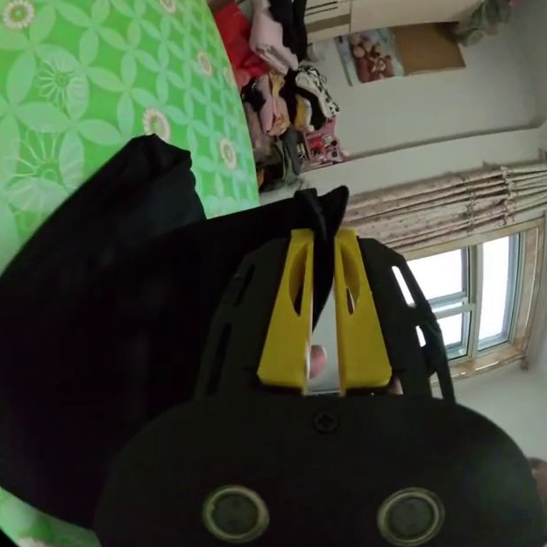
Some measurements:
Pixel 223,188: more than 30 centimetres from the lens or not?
yes

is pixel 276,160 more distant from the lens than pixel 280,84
yes

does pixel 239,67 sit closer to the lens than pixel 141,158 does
no

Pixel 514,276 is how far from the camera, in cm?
approx. 185.4 centimetres

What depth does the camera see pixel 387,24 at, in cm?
approx. 95.3 centimetres

